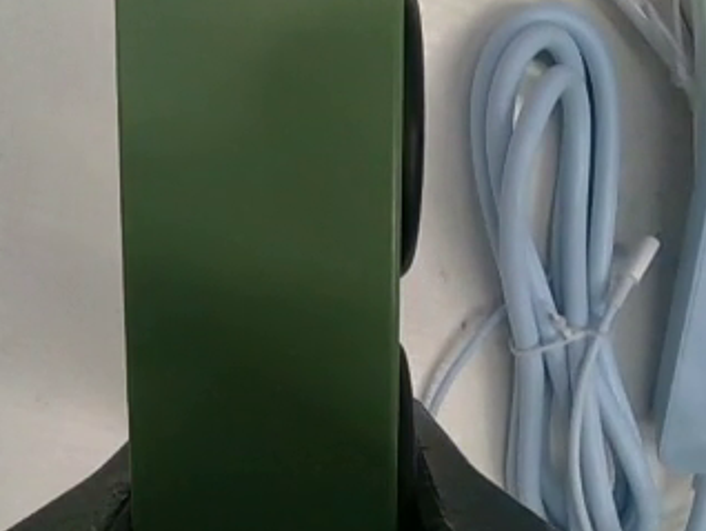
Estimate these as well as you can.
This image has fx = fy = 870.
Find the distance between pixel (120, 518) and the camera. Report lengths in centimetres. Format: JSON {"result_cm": 9}
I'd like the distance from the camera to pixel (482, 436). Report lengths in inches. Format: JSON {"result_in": 11}
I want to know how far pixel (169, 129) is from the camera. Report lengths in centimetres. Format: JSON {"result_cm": 8}
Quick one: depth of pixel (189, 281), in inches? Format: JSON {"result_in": 3}
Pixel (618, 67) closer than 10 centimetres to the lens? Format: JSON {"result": false}
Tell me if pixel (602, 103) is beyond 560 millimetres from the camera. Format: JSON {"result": false}
